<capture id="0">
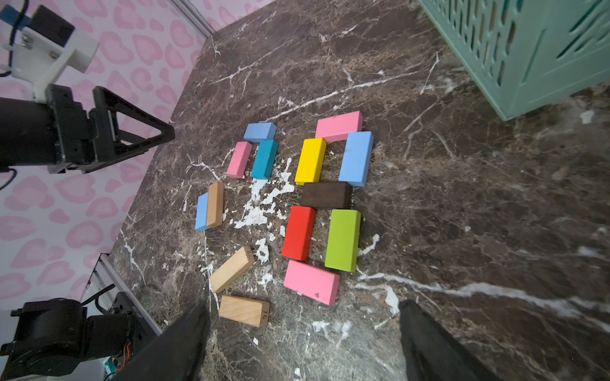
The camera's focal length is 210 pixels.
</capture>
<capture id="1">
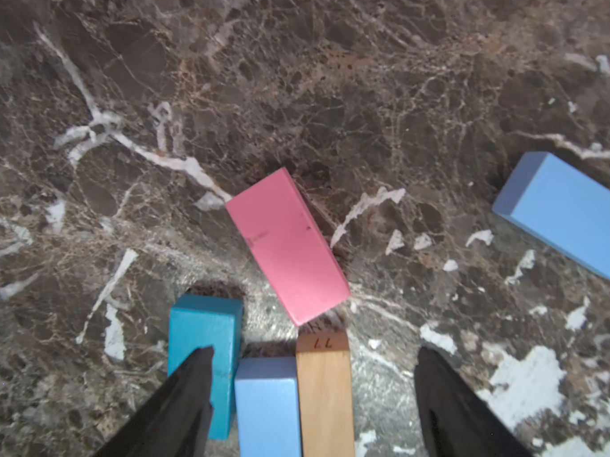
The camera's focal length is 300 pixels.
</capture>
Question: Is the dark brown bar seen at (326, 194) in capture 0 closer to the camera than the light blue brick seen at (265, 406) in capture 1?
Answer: no

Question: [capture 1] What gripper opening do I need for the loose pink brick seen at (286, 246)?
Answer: 30 mm

